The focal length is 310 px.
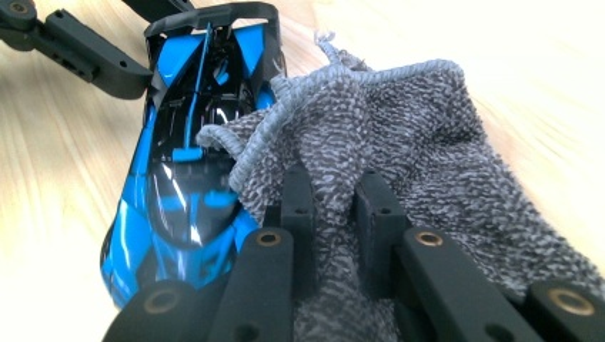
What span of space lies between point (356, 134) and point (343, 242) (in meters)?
0.033

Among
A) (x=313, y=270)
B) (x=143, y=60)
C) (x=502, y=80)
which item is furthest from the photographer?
(x=143, y=60)

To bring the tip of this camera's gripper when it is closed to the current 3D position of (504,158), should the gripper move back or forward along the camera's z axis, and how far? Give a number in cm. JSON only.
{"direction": "forward", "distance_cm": 2.1}

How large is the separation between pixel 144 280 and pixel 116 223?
0.080 ft

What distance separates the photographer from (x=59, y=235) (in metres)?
0.146

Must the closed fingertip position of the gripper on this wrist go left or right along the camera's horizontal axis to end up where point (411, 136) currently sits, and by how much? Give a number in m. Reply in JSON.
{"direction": "right", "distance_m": 0.029}

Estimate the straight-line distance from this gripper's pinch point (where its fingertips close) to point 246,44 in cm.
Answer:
8.3

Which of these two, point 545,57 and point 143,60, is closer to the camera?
point 545,57

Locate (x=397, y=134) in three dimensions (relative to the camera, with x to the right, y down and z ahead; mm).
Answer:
(33, -12, 106)

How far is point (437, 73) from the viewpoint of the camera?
0.105m

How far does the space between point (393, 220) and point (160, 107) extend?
108mm

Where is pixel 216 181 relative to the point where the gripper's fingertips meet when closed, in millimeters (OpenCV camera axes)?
(-41, -2, 4)

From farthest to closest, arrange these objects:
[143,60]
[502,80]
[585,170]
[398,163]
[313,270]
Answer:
[143,60], [502,80], [585,170], [398,163], [313,270]

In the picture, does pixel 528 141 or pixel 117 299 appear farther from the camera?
pixel 528 141

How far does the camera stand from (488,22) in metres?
0.172

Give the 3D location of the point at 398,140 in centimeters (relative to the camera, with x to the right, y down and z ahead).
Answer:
(3.3, -1.0, 10.5)

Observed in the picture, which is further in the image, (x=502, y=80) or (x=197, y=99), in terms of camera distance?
(x=502, y=80)

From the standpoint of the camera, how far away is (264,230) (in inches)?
2.84

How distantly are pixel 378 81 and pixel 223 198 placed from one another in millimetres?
69

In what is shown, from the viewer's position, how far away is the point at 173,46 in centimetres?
15.3

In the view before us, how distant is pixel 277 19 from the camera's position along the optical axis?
148 mm

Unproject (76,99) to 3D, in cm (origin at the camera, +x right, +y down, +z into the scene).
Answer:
(-13.7, -4.4, 18.7)

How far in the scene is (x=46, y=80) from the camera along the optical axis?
0.199m

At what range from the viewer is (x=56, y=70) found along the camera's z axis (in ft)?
0.664

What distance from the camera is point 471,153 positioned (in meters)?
0.109
